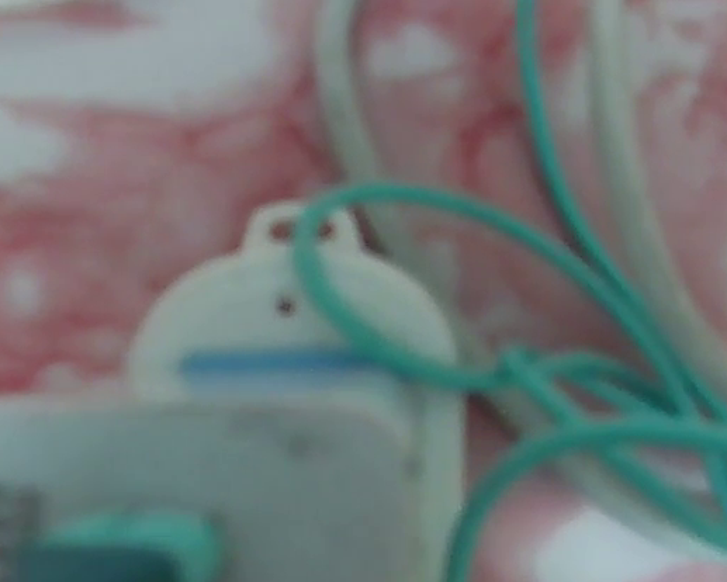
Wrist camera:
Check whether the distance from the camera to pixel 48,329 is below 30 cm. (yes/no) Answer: Yes
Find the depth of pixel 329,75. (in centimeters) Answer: 16.8 cm
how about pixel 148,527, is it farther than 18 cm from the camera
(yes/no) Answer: No
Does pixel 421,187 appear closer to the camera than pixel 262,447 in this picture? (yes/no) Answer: No
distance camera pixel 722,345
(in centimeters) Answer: 17.1 cm
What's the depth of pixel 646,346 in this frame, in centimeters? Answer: 16.9 cm
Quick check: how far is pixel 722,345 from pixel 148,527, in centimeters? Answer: 12.5 cm
